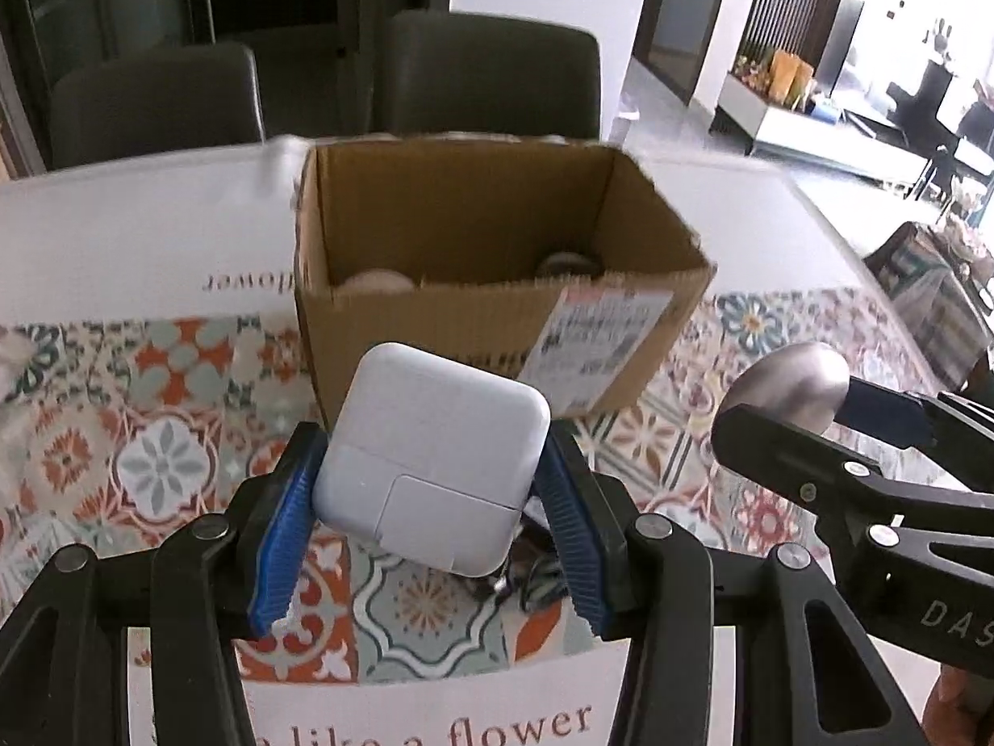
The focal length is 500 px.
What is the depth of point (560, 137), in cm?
78.7
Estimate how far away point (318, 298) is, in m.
0.23
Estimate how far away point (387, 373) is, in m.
0.10
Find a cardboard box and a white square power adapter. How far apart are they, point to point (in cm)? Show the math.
Cardboard box: pixel (465, 216), depth ≈ 38.3 cm
White square power adapter: pixel (433, 446), depth ≈ 10.0 cm
Offset in the image plane ≈ 10.3 cm
Depth offset = 38.3 - 10.0 = 28.3 cm
Straight-line distance = √(offset in the image plane² + depth offset²) = √(10.3² + 28.3²) = 30.1 cm
